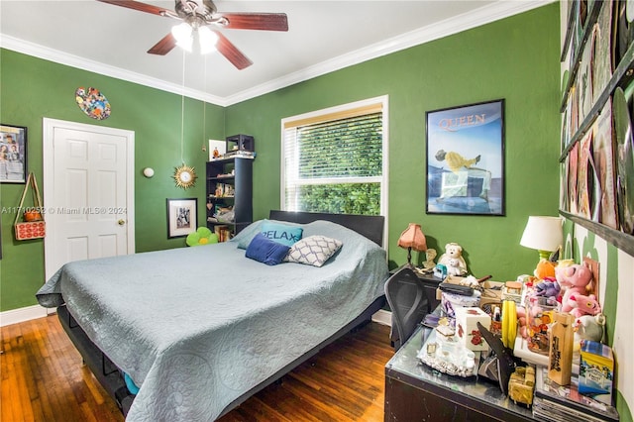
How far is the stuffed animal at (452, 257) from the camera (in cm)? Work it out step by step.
Opposite edges: (452, 242), (452, 275)
Real size ≈ 29.0 cm
Apparent size = 275 - 242 = 33 px
Focal length ≈ 290 px
Depth = focal length · real size / apparent size = 290 · 29.0 / 33 = 254.8 cm
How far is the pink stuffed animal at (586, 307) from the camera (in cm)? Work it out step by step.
Opposite edges: (569, 305), (600, 305)
Real size ≈ 10.0 cm
Apparent size = 600 - 569 = 31 px
Depth = focal length · real size / apparent size = 290 · 10.0 / 31 = 93.5 cm
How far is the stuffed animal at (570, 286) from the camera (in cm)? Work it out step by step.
Opposite edges: (569, 264), (569, 312)
Real size ≈ 17.2 cm
Apparent size = 312 - 264 = 48 px
Depth = focal length · real size / apparent size = 290 · 17.2 / 48 = 103.9 cm
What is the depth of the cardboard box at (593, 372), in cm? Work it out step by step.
Opposite edges: (598, 342), (593, 398)
Real size ≈ 15.0 cm
Apparent size = √((598 - 593)² + (398 - 342)²) = 56 px
Depth = focal length · real size / apparent size = 290 · 15.0 / 56 = 77.7 cm
